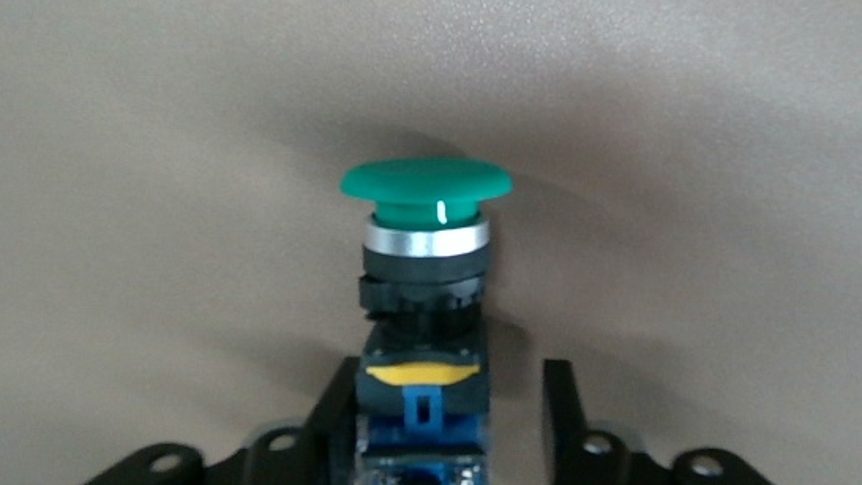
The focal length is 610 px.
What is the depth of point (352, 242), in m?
0.166
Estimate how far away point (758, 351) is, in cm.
15.9
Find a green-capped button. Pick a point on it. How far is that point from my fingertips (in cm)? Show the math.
Where the fingertips would meet: pixel (462, 395), depth ≈ 16.4 cm
Green-capped button: pixel (420, 193), depth ≈ 12.8 cm
Ahead = object depth - fingertip depth = 12.8 - 16.4 = -3.6 cm
Right of the fingertips ≈ -0.6 cm
Down from the fingertips ≈ -5.5 cm
Total distance = sqrt(ahead^2 + right^2 + down^2) = sqrt((-3.6)^2 + (-0.6)^2 + (-5.5)^2) = 6.6 cm
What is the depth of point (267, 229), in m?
0.169
